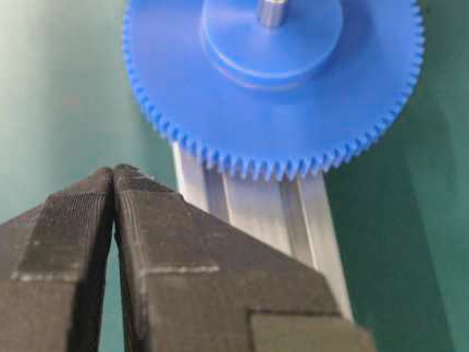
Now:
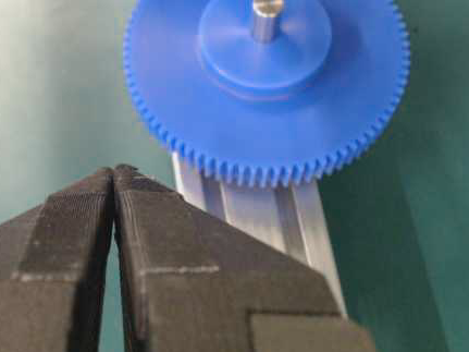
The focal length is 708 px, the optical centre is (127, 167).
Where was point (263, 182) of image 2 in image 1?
[268, 176]
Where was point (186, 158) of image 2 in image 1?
[188, 149]
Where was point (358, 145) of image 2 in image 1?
[368, 138]
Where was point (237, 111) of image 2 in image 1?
[242, 102]
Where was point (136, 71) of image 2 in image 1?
[136, 57]
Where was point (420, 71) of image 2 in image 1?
[432, 54]
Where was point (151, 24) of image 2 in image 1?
[152, 6]
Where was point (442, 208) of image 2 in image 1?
[451, 200]
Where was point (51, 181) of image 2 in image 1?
[46, 168]
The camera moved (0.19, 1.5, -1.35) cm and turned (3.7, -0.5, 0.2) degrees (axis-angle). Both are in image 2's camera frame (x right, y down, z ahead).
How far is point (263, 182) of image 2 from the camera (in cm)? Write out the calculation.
In image 1: (268, 176)
Lens distortion: small
Corrected for the turn = (268, 176) rotated by (-3.7, 0.5, -0.2) degrees = (275, 221)
Parallax in y = 221 - 182 = 39 px
Pixels from centre = 221 - 167 = 54 px
Depth = (focal length · move down - pixels from centre · move ahead) / parallax = (708 · 1.5 - 54 · (-1.35)) / 39 = (1062 - (-72.9)) / 39 = 1134.9 / 39 = 29.1 cm
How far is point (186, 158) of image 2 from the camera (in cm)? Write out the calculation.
In image 1: (188, 149)
Lens distortion: small
Corrected for the turn = (188, 149) rotated by (-3.7, 0.5, -0.2) degrees = (194, 195)
Parallax in y = 195 - 158 = 37 px
Pixels from centre = 195 - 167 = 28 px
Depth = (focal length · move down - pixels from centre · move ahead) / parallax = (708 · 1.5 - 28 · (-1.35)) / 37 = (1062 - (-37.8)) / 37 = 1099.8 / 37 = 29.7 cm
